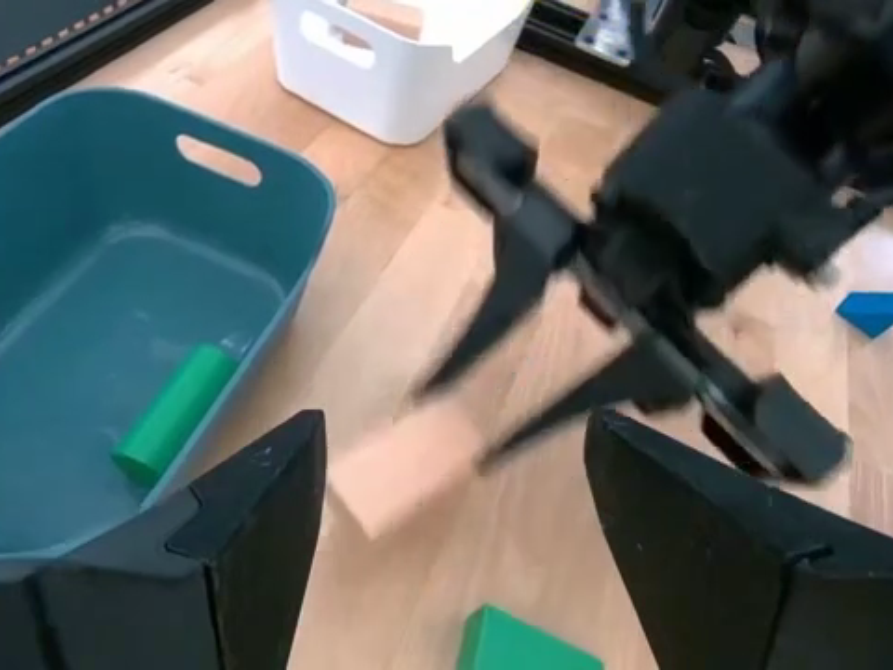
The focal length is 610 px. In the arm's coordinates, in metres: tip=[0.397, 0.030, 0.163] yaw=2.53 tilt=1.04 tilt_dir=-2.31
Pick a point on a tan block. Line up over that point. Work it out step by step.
Tan block: pixel (402, 473)
Where the gripper would land: (341, 648)
Offset right in the picture ~ 0.010 m
Offset up in the picture ~ 0.041 m
Picture right, in the arm's axes = (cos(yaw), sin(yaw)) = (cos(2.53), sin(2.53)) = (-0.819, 0.574)
Picture up, in the arm's axes = (-sin(yaw), cos(yaw)) = (-0.574, -0.819)
Move = offset right * picture right + offset up * picture up = 0.010 * (-0.819, 0.574) + 0.041 * (-0.574, -0.819) = (-0.032, -0.028) m
Target = tip + move = (0.397, 0.030) + (-0.032, -0.028) = (0.365, 0.002) m
Length of the move = sqrt((-0.032)**2 + (-0.028)**2) = 0.043 m
Lined up before the move (within 0.02 m)? 0.043 >= 0.02, so no
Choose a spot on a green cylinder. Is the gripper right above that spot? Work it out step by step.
Green cylinder: pixel (179, 410)
Where the gripper would land: (341, 648)
Offset right in the picture ~ -0.076 m
Offset up in the picture ~ 0.080 m
Picture right, in the arm's axes = (cos(yaw), sin(yaw)) = (cos(2.53), sin(2.53)) = (-0.819, 0.574)
Picture up, in the arm's axes = (-sin(yaw), cos(yaw)) = (-0.574, -0.819)
Move = offset right * picture right + offset up * picture up = -0.076 * (-0.819, 0.574) + 0.080 * (-0.574, -0.819) = (0.016, -0.109) m
Target = tip + move = (0.397, 0.030) + (0.016, -0.109) = (0.413, -0.079) m
Length of the move = sqrt(0.016**2 + (-0.109)**2) = 0.110 m
Lined up (within 0.02 m)? 0.110 >= 0.02, so no
